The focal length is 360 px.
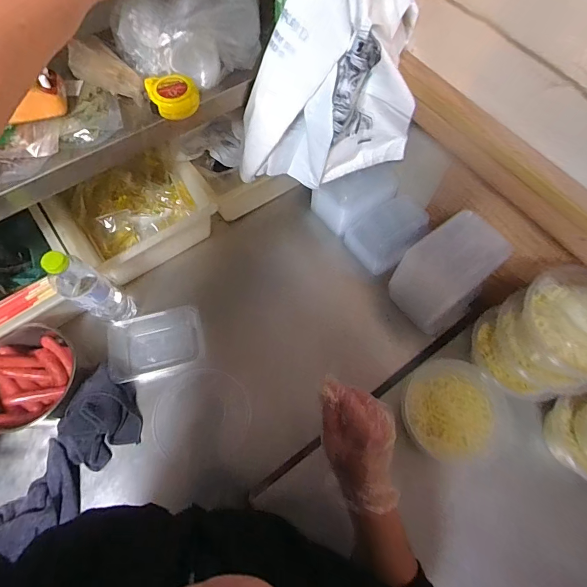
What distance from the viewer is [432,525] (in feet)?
1.918

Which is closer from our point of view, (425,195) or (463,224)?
(463,224)

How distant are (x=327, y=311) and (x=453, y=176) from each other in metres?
0.370

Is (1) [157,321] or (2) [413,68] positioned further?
(1) [157,321]

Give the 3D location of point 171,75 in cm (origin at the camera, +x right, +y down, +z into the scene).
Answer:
(-17.9, -32.1, 53.5)

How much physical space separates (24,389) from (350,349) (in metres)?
0.606

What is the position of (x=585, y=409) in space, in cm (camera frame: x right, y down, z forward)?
(44.6, 17.7, 55.4)

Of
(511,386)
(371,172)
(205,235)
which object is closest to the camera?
(511,386)

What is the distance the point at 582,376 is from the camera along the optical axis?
0.500 m

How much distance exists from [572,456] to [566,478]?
6.9cm

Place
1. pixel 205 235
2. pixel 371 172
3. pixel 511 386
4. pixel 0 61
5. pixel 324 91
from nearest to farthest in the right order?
pixel 0 61
pixel 324 91
pixel 511 386
pixel 371 172
pixel 205 235

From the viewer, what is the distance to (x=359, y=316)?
768 mm

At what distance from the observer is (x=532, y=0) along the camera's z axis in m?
0.412

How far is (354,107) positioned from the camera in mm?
588

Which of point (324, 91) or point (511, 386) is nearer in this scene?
point (324, 91)

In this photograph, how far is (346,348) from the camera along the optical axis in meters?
0.779

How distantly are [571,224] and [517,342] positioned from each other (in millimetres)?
187

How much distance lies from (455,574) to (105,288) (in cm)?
74.3

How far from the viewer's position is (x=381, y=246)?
0.735 m

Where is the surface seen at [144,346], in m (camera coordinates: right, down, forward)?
(-0.291, 0.103, 0.710)

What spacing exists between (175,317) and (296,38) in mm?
514

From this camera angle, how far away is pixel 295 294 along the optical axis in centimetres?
85.1

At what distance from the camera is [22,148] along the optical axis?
0.486 m
